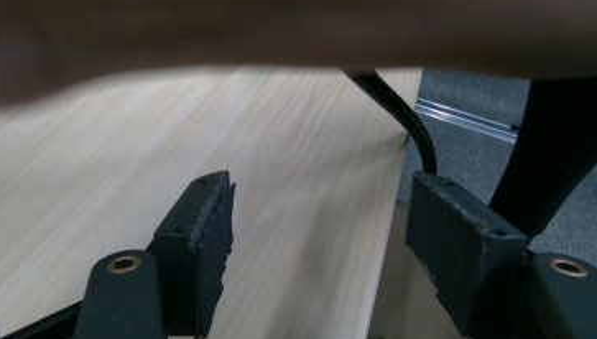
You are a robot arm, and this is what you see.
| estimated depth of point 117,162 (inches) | 8 |
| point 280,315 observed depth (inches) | 6 |
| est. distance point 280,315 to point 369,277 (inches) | 2 |
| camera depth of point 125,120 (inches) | 8 |
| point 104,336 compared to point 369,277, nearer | point 104,336 |
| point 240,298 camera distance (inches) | 6 |
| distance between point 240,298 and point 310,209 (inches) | 2 |
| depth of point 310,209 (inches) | 7 |
